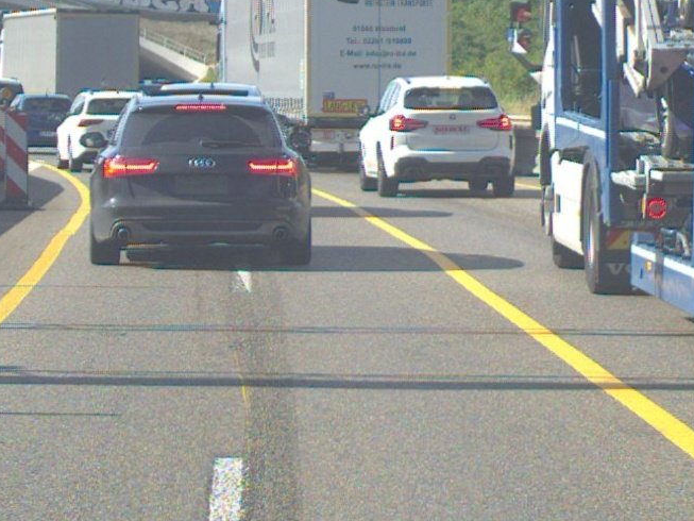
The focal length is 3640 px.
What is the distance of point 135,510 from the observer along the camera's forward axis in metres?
12.9

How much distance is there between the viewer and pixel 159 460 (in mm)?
14697

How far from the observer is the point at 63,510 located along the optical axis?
13060mm

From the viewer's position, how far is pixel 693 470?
46.8 ft

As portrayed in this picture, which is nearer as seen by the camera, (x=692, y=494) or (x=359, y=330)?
(x=692, y=494)

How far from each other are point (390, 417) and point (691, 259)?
20.4 ft

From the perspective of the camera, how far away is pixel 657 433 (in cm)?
1602

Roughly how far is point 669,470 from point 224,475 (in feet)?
5.80

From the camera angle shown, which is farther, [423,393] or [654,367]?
[654,367]

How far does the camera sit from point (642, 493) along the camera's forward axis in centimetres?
1358

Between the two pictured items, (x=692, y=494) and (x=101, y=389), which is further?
(x=101, y=389)

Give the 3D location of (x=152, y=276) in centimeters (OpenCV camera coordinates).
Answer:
(-151, 13, 2828)

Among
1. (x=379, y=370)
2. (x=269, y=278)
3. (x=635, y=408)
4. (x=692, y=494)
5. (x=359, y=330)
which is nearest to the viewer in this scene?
(x=692, y=494)

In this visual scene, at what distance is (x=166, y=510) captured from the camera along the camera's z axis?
1300 cm

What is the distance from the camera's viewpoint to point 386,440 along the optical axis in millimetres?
15498

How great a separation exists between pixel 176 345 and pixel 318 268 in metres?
8.85

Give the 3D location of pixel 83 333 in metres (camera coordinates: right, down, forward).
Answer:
(-1.58, 0.44, 21.91)

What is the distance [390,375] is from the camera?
1893 centimetres

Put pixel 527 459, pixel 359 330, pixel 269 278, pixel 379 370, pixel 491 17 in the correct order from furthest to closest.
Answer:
1. pixel 491 17
2. pixel 269 278
3. pixel 359 330
4. pixel 379 370
5. pixel 527 459

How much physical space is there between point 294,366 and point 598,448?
15.0 ft

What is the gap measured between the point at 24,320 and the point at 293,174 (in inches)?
261

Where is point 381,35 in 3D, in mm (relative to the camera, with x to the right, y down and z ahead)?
(586, -3865, 62957)

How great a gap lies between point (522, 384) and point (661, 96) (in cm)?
694
